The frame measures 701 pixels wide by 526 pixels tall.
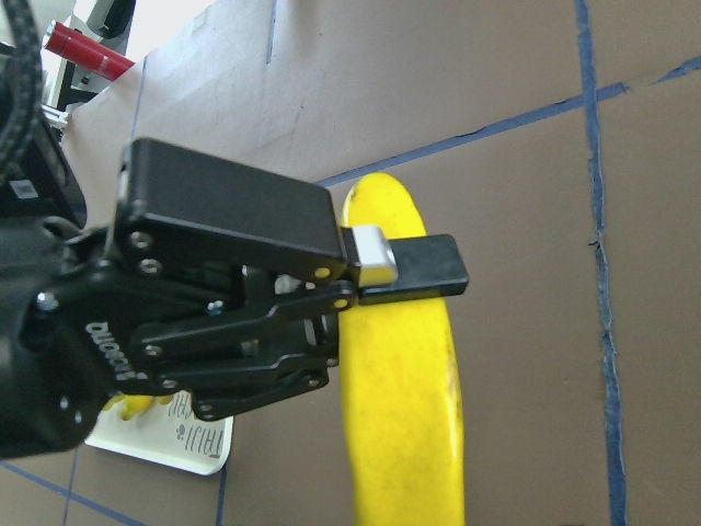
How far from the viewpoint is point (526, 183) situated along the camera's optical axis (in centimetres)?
39.1

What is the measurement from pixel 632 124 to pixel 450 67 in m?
0.179

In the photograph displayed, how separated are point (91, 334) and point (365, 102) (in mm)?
428

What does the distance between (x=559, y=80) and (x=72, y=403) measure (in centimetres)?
38.7

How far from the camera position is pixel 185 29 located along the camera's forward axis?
897mm

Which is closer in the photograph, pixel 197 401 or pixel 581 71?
pixel 197 401

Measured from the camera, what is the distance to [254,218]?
0.157 metres

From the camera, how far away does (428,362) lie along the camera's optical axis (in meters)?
0.187

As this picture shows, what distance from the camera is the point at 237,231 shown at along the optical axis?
0.151 meters

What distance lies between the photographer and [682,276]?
12.12 inches

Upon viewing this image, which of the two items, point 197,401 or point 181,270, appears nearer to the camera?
point 181,270

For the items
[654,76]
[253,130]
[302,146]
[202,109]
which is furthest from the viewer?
[202,109]

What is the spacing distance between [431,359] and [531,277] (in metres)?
0.212

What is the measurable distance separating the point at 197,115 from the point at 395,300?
694 mm

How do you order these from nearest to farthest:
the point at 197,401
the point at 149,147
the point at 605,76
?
the point at 149,147, the point at 197,401, the point at 605,76

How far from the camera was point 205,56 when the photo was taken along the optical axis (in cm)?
81.8

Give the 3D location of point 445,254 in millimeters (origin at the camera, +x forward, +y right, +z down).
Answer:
(197, 36, -3)

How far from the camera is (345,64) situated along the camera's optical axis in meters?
0.572

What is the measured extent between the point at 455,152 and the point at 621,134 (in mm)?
134

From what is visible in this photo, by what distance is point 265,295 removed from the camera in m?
0.183

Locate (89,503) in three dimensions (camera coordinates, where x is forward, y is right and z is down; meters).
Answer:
(0.736, -0.383, 0.354)

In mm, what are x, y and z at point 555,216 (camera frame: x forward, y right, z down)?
(370, 149, -33)

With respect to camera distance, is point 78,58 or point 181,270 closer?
point 181,270
